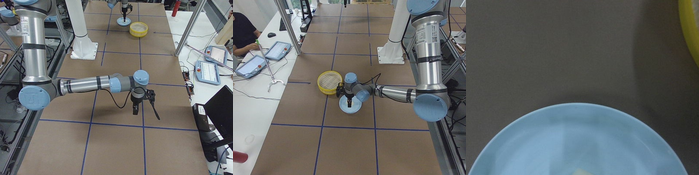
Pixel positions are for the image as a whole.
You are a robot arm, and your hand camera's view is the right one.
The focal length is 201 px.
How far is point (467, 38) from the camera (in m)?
0.186
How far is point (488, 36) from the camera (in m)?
0.185
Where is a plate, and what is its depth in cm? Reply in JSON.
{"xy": [531, 151], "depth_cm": 17.5}
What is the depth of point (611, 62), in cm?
18.1
